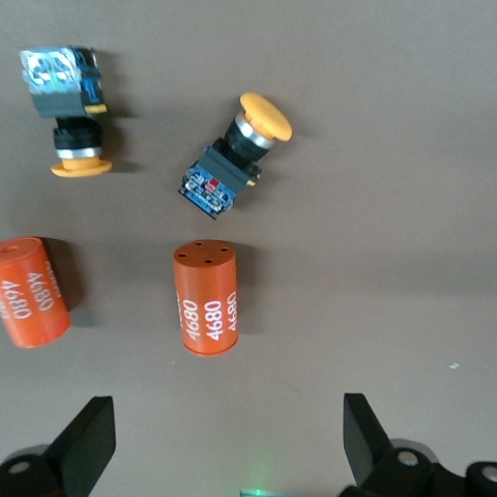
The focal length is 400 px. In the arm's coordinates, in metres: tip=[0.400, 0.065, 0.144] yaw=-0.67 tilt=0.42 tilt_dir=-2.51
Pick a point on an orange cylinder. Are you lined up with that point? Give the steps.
Orange cylinder: pixel (15, 266)
Spot straight below the gripper: (266, 236)
Error right in the picture: about -0.185 m
Error up in the picture: about -0.013 m
Picture right, in the arm's axes = (cos(yaw), sin(yaw)) = (cos(-0.67), sin(-0.67)) = (0.784, -0.621)
Picture up, in the arm's axes = (-sin(yaw), cos(yaw)) = (0.621, 0.784)
Move = error right * picture right + error up * picture up = -0.185 * (0.784, -0.621) + (-0.013) * (0.621, 0.784) = (-0.153, 0.105) m
Goal = tip + move = (0.400, 0.065) + (-0.153, 0.105) = (0.247, 0.170) m
Length of the move = sqrt((-0.153)^2 + 0.105^2) = 0.186 m
Lined up (within 0.02 m)? 0.186 >= 0.02, so no
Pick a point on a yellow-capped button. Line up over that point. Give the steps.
Yellow-capped button: pixel (263, 114)
Spot straight below the gripper: (266, 236)
Error right in the picture: about 0.002 m
Error up in the picture: about 0.093 m
Picture right, in the arm's axes = (cos(yaw), sin(yaw)) = (cos(-0.67), sin(-0.67)) = (0.784, -0.621)
Picture up, in the arm's axes = (-sin(yaw), cos(yaw)) = (0.621, 0.784)
Move = error right * picture right + error up * picture up = 0.002 * (0.784, -0.621) + 0.093 * (0.621, 0.784) = (0.059, 0.072) m
Goal = tip + move = (0.400, 0.065) + (0.059, 0.072) = (0.459, 0.137) m
Length of the move = sqrt(0.059^2 + 0.072^2) = 0.093 m
Lined up before moving (within 0.02 m)? 0.093 >= 0.02, so no
